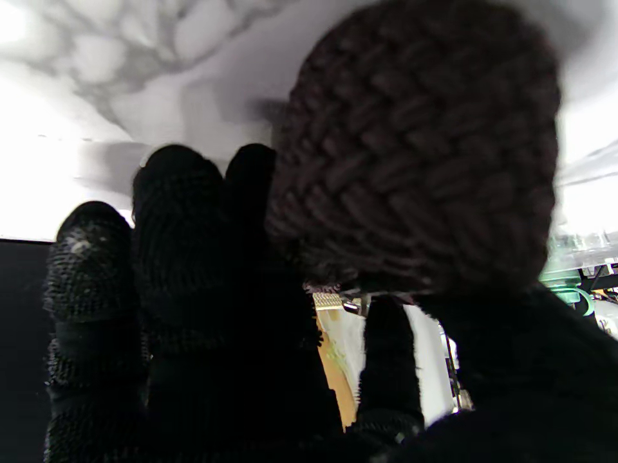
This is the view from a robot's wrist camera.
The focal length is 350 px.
[INFO] far object the spot at 36,444 vs the spot at 340,178: spot at 36,444
[INFO] the spot at 32,412 compared to the spot at 11,40, nearer: spot at 11,40
[INFO] measured depth of the roll at 420,147 (cm): 5.5
[INFO] the spot at 340,178 → the roll at 420,147 length (cm): 1.3
[INFO] viewer distance to the spot at 295,188 (cm): 6.4
[INFO] the spot at 150,107 camera depth (cm): 6.6
[INFO] measured depth of the spot at 26,77 (cm): 5.4
